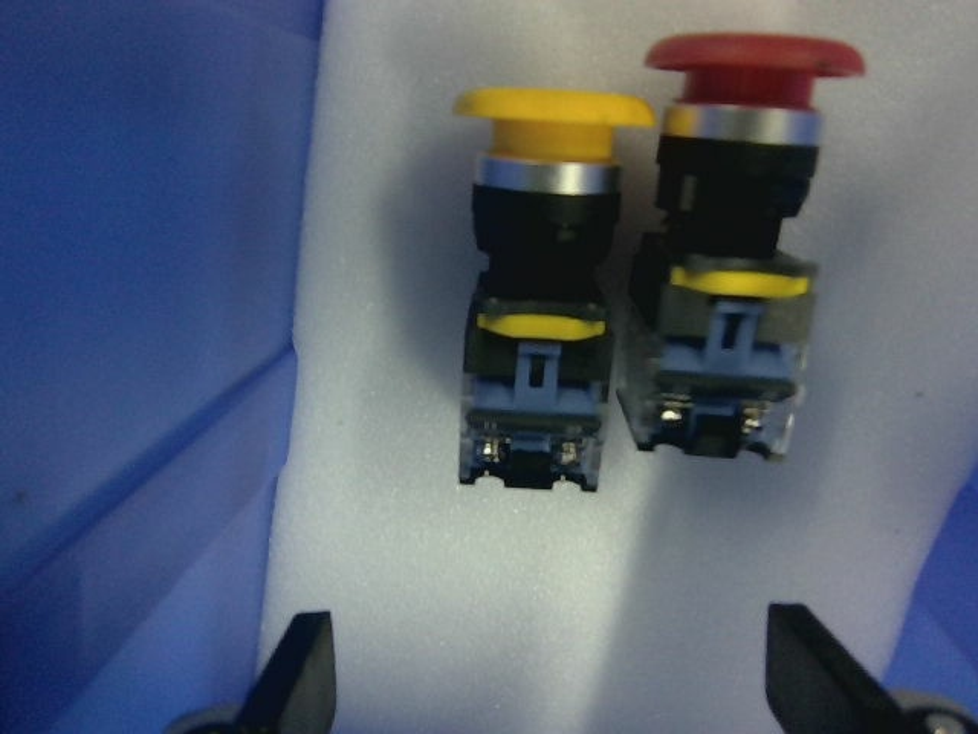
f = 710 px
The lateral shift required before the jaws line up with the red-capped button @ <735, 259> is 3.6 cm right.
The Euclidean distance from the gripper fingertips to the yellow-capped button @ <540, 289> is 7.6 cm.
